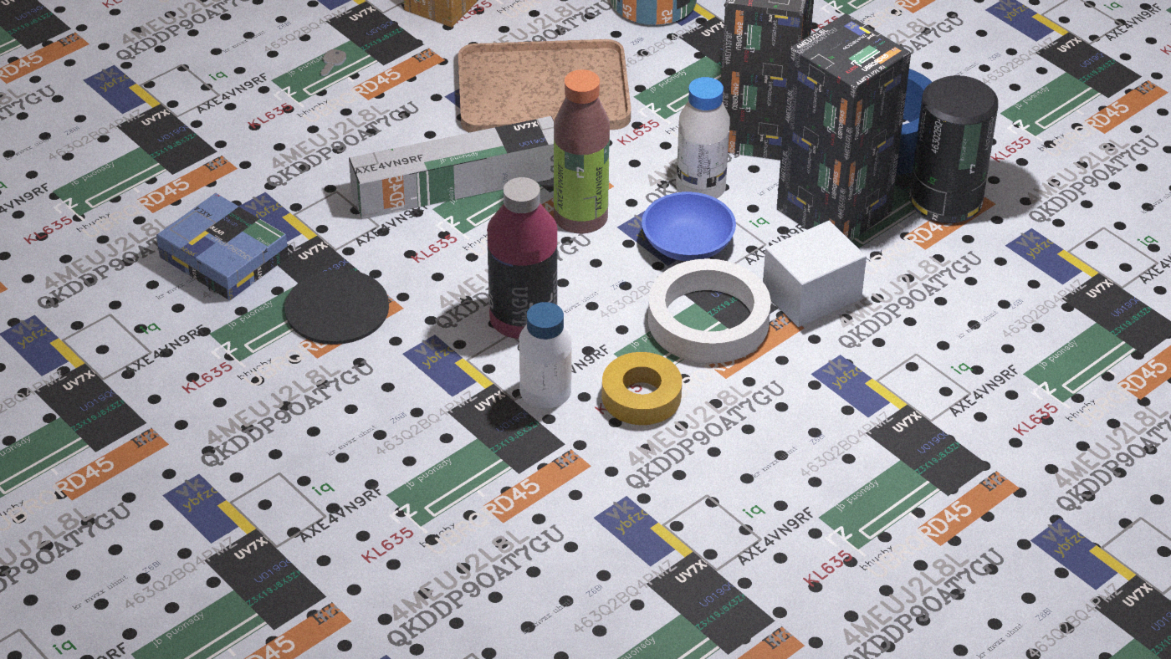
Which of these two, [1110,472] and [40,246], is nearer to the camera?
[1110,472]

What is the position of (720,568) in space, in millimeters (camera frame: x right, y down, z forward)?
(105, 186, 1933)

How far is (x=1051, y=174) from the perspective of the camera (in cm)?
227.1

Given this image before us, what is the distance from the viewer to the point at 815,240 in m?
2.13

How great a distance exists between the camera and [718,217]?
7.232ft

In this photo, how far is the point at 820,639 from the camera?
6.180 ft

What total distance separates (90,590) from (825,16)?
37.61 inches

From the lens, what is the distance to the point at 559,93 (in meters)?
2.35

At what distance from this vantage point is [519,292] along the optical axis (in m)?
2.07

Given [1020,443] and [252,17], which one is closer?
[1020,443]

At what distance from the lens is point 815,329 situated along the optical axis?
2124mm

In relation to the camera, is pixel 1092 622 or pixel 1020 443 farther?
pixel 1020 443

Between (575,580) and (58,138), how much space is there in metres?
0.71

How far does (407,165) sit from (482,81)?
0.18 meters

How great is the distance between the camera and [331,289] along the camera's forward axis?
2149mm

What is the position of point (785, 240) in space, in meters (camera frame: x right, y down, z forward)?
(0.171, -0.076, 2.128)

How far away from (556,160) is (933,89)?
1.093ft
